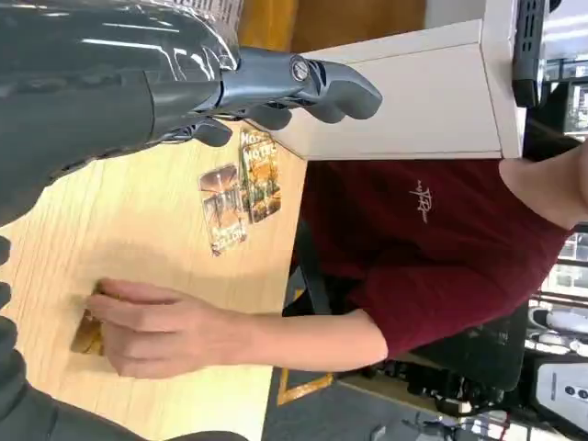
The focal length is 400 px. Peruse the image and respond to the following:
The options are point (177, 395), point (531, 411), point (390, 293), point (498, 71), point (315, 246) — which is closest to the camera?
point (498, 71)

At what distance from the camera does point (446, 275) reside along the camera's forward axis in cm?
49.3

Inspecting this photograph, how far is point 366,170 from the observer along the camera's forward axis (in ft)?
1.860

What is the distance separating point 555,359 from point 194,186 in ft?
5.345

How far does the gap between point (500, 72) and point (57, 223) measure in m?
0.291

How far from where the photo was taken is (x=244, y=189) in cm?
39.7

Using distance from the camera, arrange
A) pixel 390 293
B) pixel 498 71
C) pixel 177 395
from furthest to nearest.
1. pixel 390 293
2. pixel 177 395
3. pixel 498 71

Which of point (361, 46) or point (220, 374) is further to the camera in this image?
point (220, 374)

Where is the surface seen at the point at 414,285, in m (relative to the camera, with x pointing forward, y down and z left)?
(0.480, 0.078, -0.145)

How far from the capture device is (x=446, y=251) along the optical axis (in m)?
0.517

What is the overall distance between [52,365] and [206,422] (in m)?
0.187

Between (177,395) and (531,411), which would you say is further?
(531,411)

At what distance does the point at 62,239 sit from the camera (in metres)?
0.254

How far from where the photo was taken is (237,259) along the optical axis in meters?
0.407

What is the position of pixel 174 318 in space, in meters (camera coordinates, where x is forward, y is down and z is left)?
(0.278, 0.070, 0.086)

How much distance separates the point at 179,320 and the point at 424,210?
36.6 cm

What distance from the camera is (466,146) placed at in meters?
0.350

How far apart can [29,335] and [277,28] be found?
0.988ft

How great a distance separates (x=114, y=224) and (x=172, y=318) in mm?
82

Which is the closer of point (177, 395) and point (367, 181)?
point (177, 395)

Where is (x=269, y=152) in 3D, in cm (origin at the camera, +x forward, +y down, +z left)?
(41.3, -7.1, 2.6)

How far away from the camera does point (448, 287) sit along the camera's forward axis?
482 millimetres

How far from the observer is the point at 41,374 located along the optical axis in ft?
0.812
